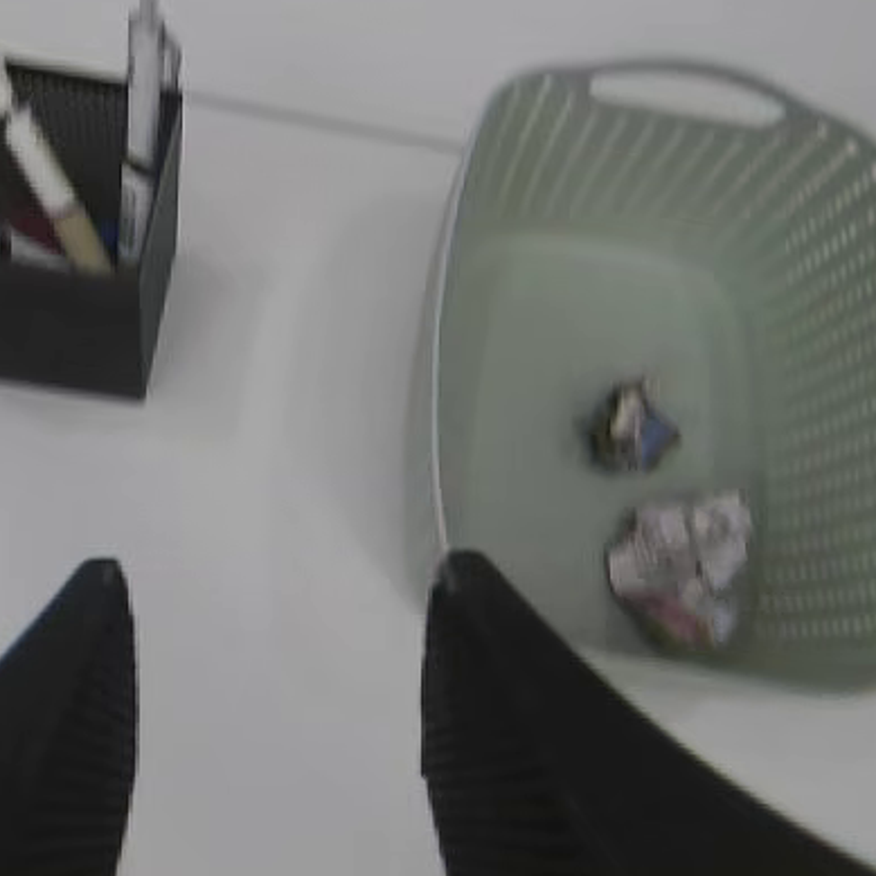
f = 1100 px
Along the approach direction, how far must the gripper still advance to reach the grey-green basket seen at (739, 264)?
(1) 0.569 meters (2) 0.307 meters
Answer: 2
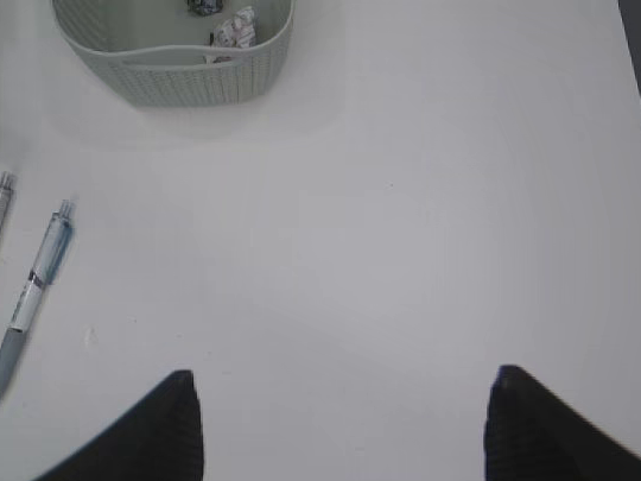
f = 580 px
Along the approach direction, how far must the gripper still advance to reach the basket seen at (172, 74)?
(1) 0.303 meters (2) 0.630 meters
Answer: 1
